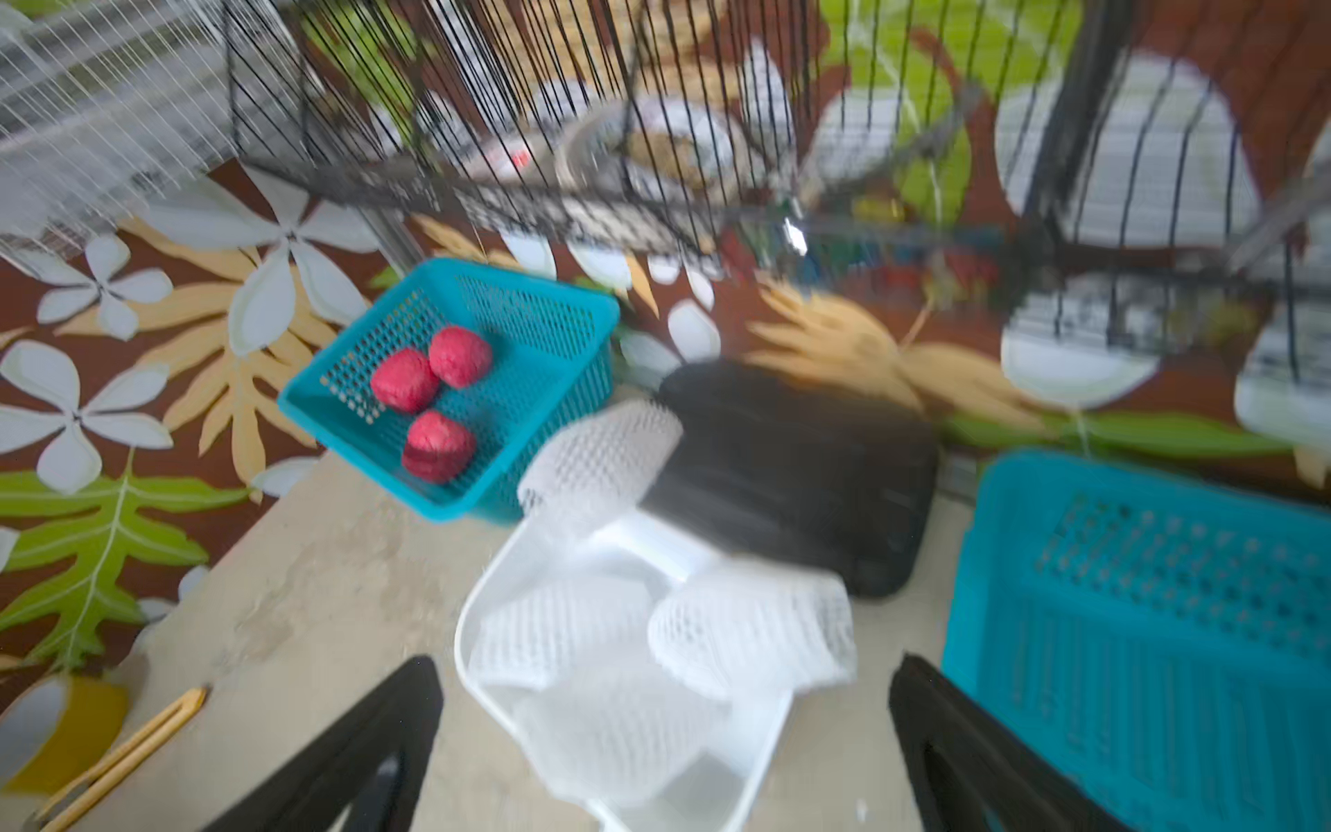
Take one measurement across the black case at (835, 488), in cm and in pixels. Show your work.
True size ~ 19.1 cm
Opposite edges: (677, 449), (927, 512)
Apparent size = sqrt((927 - 677)**2 + (512 - 449)**2) = 258 px
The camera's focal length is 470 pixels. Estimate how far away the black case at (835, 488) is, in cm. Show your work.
Distance from the camera = focal length * true size / apparent size = 470 * 19.1 / 258 = 34.8 cm
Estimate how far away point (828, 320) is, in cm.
38.2
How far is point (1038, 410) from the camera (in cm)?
33.8
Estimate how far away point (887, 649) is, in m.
0.341
